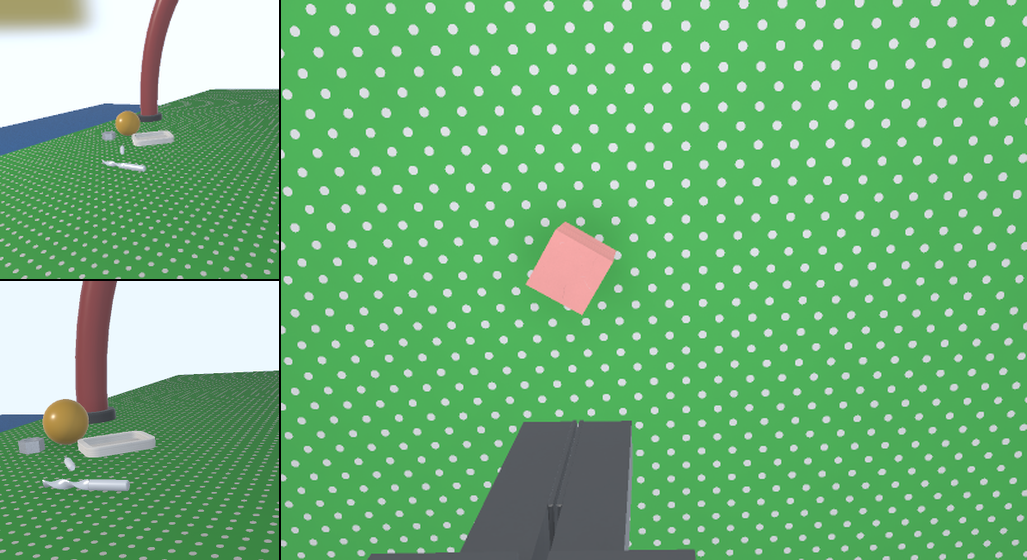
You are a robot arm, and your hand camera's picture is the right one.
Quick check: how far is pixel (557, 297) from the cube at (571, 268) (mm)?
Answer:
20 millimetres
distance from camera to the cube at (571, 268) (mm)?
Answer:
273 millimetres
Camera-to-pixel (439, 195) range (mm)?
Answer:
297 millimetres
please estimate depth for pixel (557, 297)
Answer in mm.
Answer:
277 millimetres
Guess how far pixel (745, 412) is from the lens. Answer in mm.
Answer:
338 millimetres
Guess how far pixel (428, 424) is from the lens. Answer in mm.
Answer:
333 millimetres
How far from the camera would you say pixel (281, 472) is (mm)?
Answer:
339 millimetres
